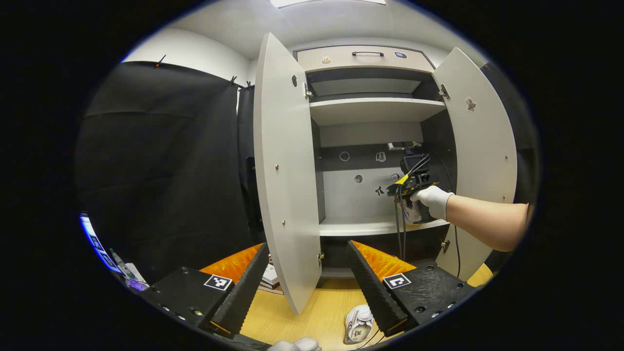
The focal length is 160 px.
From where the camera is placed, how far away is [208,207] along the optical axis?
692 mm

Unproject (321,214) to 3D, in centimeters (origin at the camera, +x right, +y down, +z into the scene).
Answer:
(4.4, 16.3, 58.9)

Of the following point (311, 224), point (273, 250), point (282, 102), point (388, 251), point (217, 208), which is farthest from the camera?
point (217, 208)

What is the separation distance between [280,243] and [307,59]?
591 mm

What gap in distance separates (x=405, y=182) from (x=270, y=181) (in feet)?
0.921

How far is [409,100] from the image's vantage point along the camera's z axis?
350 mm

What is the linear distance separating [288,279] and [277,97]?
0.355 meters

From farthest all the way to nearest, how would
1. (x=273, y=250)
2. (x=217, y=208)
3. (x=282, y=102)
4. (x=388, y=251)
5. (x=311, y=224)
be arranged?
(x=217, y=208), (x=388, y=251), (x=311, y=224), (x=282, y=102), (x=273, y=250)

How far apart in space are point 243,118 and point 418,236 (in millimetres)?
1274

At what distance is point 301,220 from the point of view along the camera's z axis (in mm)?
300

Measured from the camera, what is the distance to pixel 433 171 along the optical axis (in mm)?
484

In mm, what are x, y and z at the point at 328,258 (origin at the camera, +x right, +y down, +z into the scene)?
(70, 359, 528)

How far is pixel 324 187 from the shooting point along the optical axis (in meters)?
0.693

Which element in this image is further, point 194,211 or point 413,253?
point 194,211

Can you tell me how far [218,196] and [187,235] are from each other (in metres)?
0.317

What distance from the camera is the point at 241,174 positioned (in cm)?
92.8

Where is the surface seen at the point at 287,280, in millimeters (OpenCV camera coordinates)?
(-40, 203, 213)

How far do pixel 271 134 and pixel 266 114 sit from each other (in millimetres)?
35

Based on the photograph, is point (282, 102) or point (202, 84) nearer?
point (282, 102)

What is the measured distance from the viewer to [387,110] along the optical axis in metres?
0.445

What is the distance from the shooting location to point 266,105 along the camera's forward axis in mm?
198

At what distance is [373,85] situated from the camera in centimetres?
49.5

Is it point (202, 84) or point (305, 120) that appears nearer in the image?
point (305, 120)
